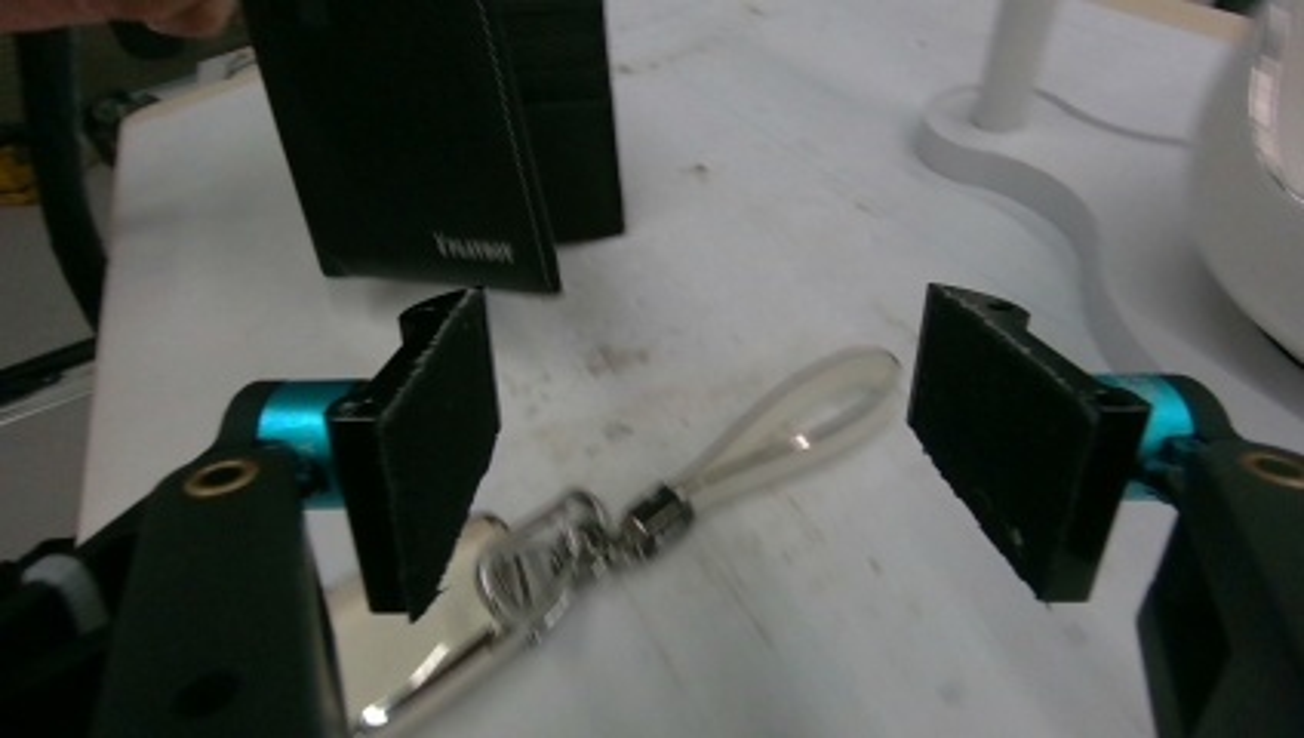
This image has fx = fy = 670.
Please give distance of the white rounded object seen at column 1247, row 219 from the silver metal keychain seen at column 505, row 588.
About 7 in
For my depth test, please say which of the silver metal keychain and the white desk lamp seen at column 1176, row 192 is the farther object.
The white desk lamp
